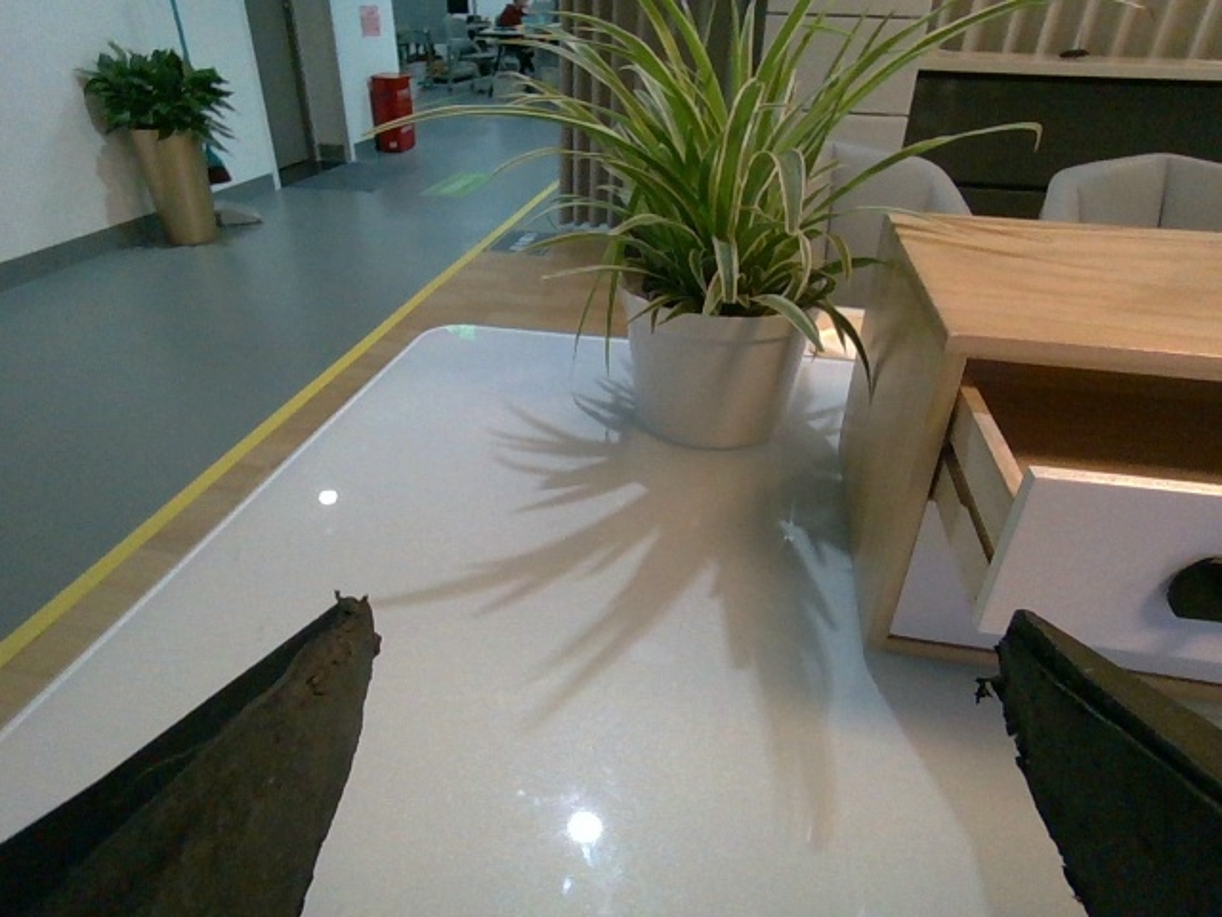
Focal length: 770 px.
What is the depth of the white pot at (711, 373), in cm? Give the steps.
True size ≈ 13.5 cm
Edge pixels: (634, 382), (791, 382)
Size in the image = 791 - 634 = 157 px
Distance = focal length × true size / size in the image = 770 × 13.5 / 157 = 66.2 cm
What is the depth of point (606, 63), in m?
0.624
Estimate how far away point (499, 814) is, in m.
0.371
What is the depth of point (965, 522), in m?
0.347
